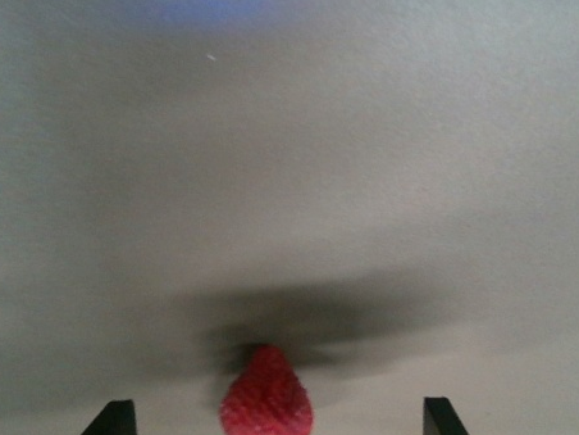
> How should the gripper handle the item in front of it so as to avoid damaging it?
The gripper should close slowly and apply only light pressure, as the item appears to be a soft fruit that could bruise.
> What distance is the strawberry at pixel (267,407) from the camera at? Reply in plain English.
Maybe 16.0 centimeters.
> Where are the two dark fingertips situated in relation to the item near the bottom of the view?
One dark fingertip is on each side of the item, so that it lies between them.
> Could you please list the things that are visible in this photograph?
A red, textured object resembling a strawberry, two dark gripper fingertips and a plain greyish-beige surface are visible.
